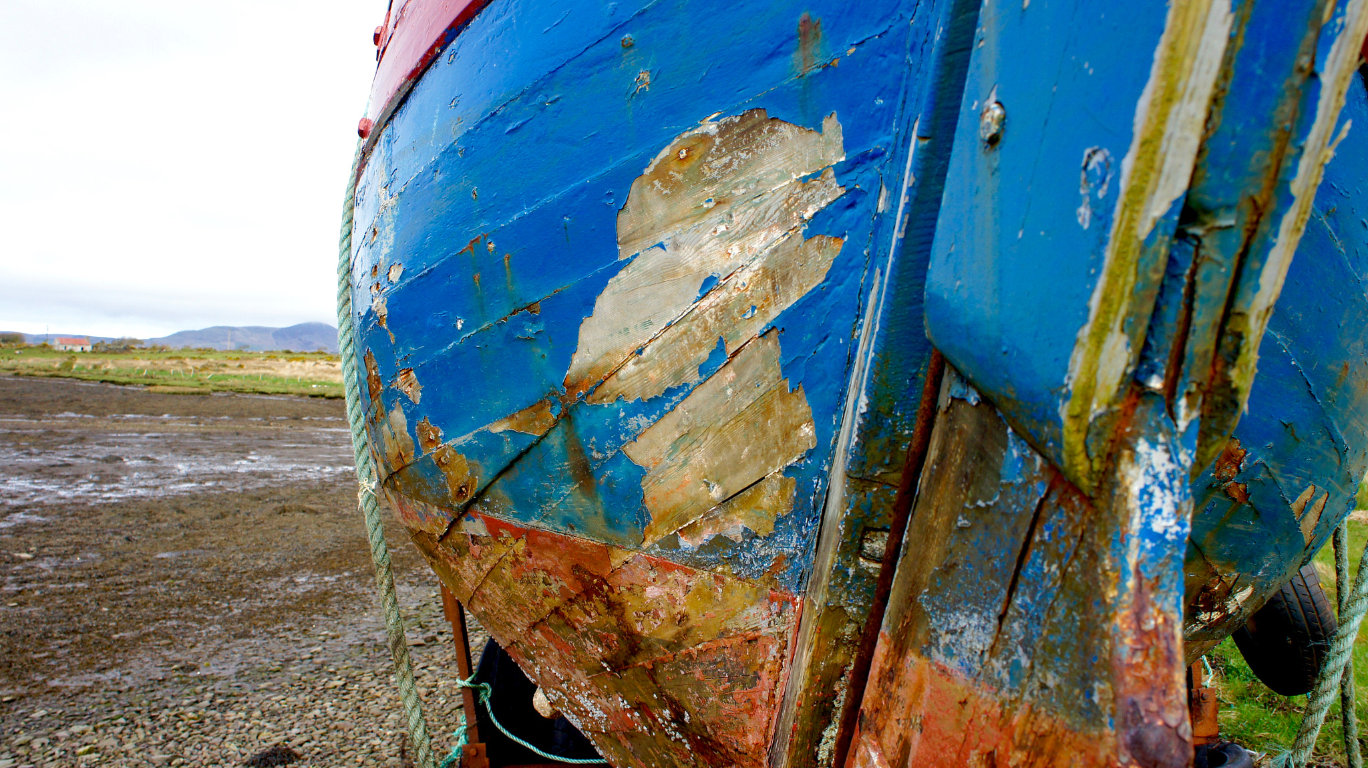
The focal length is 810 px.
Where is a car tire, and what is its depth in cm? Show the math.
Location: (1289, 635)
Edges: (1270, 688), (1314, 567)
Span in the image = sqrt((1314 - 1270)**2 + (688 - 567)**2) = 129 px
Real span ~ 42.0 cm
Distance from the camera = focal length * real span / span in the image = 810 * 42.0 / 129 = 263.7 cm
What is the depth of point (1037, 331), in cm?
104.8
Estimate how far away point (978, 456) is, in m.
1.170
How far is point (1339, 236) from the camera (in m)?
1.350
